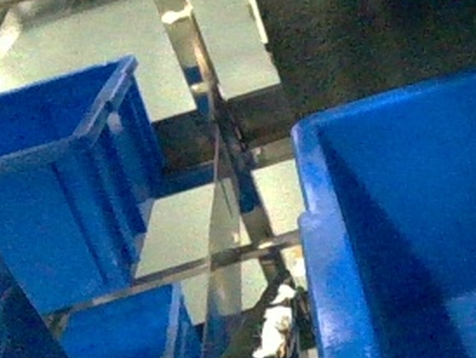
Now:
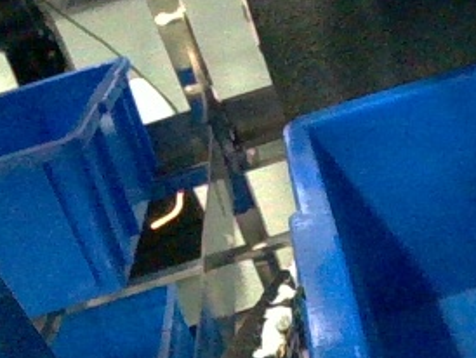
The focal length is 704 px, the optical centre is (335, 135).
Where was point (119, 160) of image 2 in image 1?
[125, 158]
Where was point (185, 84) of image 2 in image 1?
[191, 82]
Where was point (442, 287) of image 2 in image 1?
[450, 287]
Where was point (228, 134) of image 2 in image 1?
[234, 133]
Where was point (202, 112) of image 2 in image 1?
[208, 110]
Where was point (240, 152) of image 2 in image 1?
[246, 150]
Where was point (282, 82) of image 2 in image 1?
[290, 81]
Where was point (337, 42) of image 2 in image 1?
[346, 41]
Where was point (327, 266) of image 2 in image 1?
[336, 265]
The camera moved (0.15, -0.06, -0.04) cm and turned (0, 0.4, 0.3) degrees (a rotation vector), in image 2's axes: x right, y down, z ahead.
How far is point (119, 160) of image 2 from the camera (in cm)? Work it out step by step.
Same point in image 1: (125, 158)
Lens distortion: small
Corrected for the turn = (125, 158) rotated by (0, -0.4, -0.3) degrees = (120, 159)
Parallax in x = 120 - 119 = 1 px, too small to triangulate
Depth ~ 77.8 cm
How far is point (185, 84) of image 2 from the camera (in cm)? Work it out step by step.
Same point in image 1: (191, 82)
Lens distortion: small
Corrected for the turn = (191, 82) rotated by (0, -0.4, -0.3) degrees = (186, 83)
Parallax in x = 186 - 185 = 1 px, too small to triangulate
Depth ~ 92.9 cm
